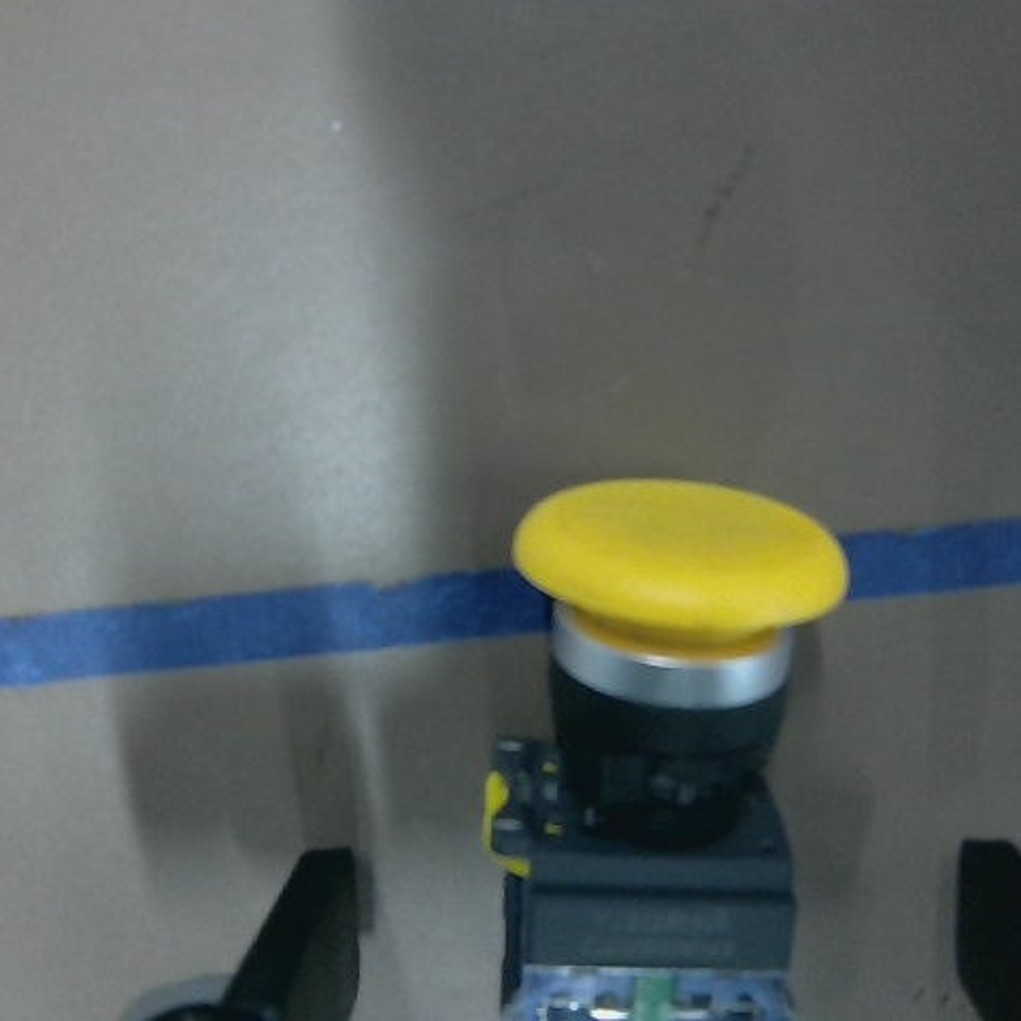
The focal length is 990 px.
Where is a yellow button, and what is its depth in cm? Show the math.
Pixel: (673, 562)
Edge pixels: (514, 543), (846, 580)
Apparent size = √((846 − 514)² + (580 − 543)²) = 334 px
Real size ≈ 3.9 cm
Distance = focal length × real size ÷ apparent size = 990 × 3.9 ÷ 334 = 11.6 cm
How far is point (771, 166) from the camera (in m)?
0.127
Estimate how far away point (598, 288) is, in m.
0.129
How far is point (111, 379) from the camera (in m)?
0.129
